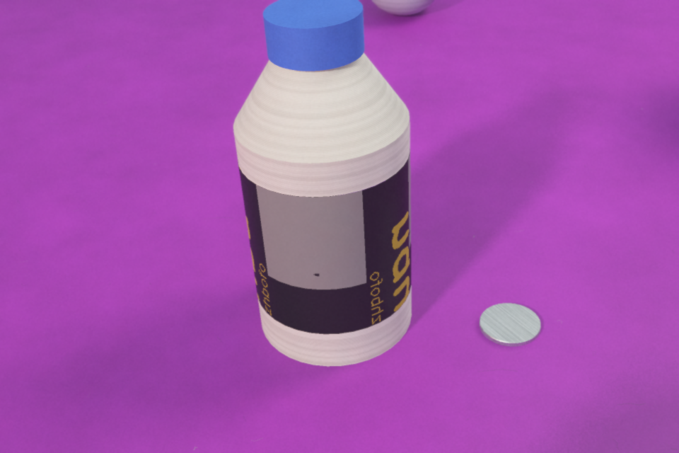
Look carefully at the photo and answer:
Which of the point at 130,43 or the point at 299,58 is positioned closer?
the point at 299,58

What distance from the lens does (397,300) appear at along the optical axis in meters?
0.287

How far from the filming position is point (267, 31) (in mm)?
243

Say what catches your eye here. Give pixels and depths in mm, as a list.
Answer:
- bottle (326,188): 248 mm

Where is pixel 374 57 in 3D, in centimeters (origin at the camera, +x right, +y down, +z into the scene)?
(2.2, -10.5, 51.1)

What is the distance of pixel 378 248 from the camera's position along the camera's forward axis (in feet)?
0.875

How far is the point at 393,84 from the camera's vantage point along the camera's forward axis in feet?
1.567

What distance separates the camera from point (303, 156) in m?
0.243

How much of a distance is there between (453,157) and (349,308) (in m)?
0.153

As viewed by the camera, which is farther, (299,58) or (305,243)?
(305,243)

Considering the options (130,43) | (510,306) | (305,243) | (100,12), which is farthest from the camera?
(100,12)

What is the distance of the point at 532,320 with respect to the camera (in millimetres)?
300

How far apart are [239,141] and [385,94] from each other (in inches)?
1.87

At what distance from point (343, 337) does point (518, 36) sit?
31.3 cm

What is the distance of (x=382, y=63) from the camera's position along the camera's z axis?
50.4 centimetres

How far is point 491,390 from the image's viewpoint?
0.276m

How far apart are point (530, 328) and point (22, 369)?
0.602 ft

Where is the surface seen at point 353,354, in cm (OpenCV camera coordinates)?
(0.5, 4.5, 28.7)
